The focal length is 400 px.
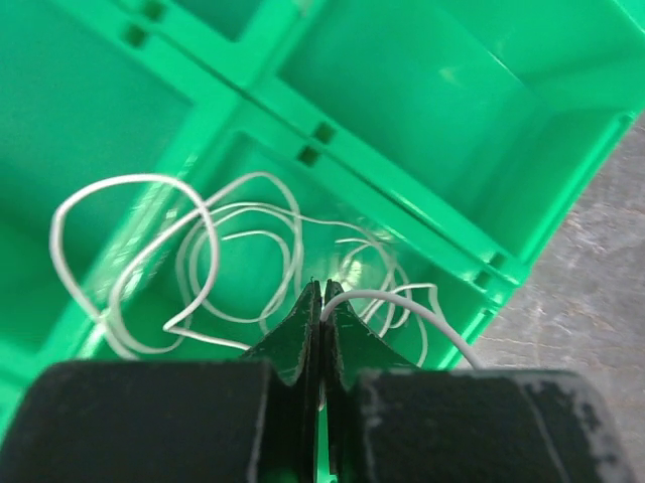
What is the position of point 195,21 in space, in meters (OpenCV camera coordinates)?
(-0.041, -0.067, 0.118)

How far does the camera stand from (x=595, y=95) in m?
0.202

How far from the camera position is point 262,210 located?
0.211 m

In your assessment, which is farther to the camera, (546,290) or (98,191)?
(546,290)

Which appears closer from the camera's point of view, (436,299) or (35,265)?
(35,265)

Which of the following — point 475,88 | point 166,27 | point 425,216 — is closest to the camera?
point 166,27

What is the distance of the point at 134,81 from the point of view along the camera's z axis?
18.9 cm

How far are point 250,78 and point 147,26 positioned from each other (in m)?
0.033

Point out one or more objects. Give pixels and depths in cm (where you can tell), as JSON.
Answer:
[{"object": "green bin", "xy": [423, 91], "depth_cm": 22.0}, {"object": "white cable", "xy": [396, 298]}]

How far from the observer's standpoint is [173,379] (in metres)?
0.033

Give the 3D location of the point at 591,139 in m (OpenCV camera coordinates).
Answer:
(0.138, -0.054, 0.205)

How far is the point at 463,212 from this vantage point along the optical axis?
0.241m

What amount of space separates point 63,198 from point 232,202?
3.22 inches

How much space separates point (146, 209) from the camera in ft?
0.413

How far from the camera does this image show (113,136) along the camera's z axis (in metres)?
0.193

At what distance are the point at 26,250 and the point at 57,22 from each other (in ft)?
0.345

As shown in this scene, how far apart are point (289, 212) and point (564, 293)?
20.1 centimetres

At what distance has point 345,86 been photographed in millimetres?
211
